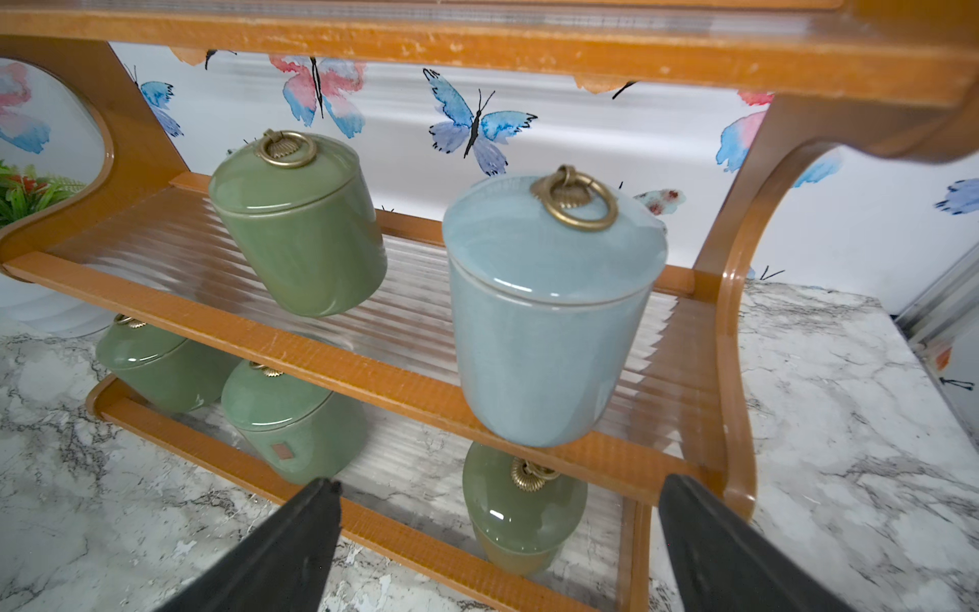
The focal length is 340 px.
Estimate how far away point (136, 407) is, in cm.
32.1
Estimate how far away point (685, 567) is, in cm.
8.3
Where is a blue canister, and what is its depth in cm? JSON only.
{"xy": [556, 245], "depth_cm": 10.6}
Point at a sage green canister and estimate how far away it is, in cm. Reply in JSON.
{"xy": [290, 198], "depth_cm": 16.0}
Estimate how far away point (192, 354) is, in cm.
29.2
